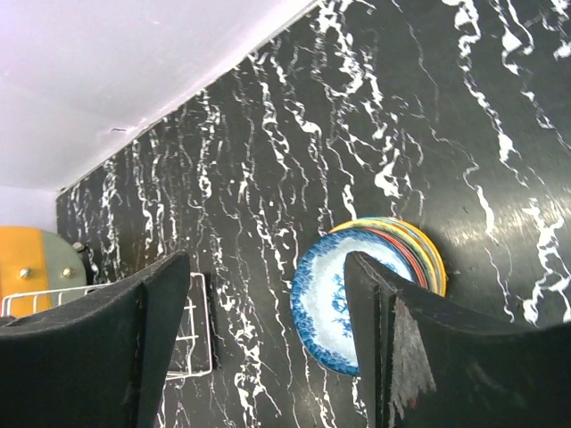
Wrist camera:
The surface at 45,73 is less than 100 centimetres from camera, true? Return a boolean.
True
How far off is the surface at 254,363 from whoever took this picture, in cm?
50.6 centimetres.
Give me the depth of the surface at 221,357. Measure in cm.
54.4 centimetres.
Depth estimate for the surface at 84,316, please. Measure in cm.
7.6 centimetres.
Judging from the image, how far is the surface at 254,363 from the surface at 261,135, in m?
0.339 metres.
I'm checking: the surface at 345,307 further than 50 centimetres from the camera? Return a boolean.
False
